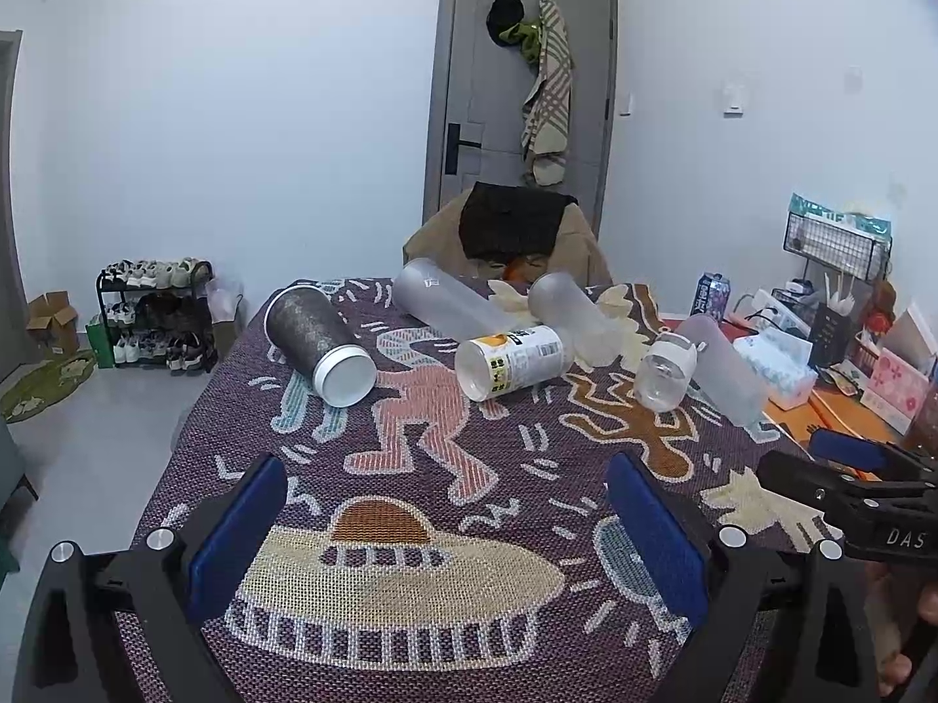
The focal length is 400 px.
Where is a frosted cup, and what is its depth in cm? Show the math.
Position in the image: (432, 296)
Endpoints: (436, 330), (466, 286)
Size in the image = sqrt((466 - 436)**2 + (330 - 286)**2) = 53 px
Actual size ~ 7.0 cm
Distance from the camera = focal length * actual size / size in the image = 400 * 7.0 / 53 = 52.8 cm
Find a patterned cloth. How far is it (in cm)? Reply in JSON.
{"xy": [447, 588], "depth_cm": 21.8}
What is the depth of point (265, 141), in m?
1.515
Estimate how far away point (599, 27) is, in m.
1.439
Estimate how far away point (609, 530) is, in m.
0.264
